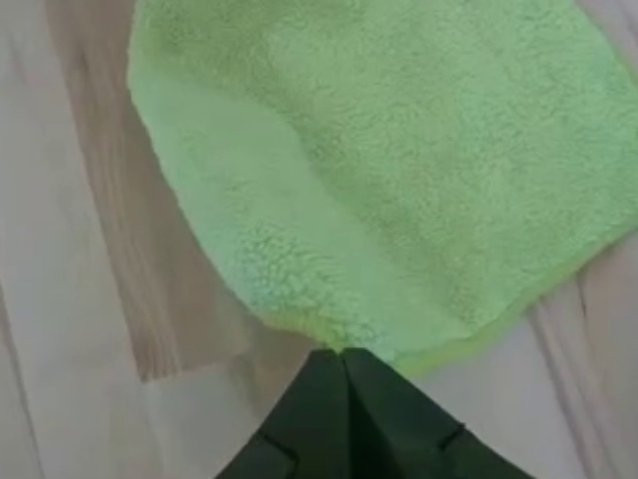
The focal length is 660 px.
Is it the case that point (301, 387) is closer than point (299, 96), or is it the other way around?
point (301, 387)

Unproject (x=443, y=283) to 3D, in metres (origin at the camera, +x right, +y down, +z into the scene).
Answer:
(0.048, 0.018, 0.261)

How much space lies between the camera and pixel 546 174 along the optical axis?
28.0 centimetres

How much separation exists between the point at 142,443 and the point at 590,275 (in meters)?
0.193

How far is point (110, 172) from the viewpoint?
266 mm

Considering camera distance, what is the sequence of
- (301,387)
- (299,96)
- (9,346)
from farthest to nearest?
(299,96), (9,346), (301,387)

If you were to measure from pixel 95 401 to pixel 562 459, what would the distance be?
0.597ft

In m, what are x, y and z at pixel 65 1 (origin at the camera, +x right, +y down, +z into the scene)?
(-0.111, -0.105, 0.283)

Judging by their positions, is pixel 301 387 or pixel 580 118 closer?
pixel 301 387

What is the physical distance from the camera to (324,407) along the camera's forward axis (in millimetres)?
82

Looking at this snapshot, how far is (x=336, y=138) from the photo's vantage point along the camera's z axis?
0.882 feet

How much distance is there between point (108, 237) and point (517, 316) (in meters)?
0.168

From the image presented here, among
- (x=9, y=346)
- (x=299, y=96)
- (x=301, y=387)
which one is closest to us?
(x=301, y=387)

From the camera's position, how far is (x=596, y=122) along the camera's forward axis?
0.290m

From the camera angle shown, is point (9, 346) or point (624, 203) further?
point (624, 203)

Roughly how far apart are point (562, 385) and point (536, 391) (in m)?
0.011

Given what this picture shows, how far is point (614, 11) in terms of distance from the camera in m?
0.314

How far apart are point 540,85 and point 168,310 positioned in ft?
0.597

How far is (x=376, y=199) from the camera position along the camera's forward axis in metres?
0.265

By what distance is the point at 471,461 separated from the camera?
0.068 m

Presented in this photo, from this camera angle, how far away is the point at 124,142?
10.63 inches

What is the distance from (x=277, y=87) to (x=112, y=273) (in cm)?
10.1

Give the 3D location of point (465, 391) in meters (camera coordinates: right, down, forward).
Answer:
(0.057, 0.060, 0.262)
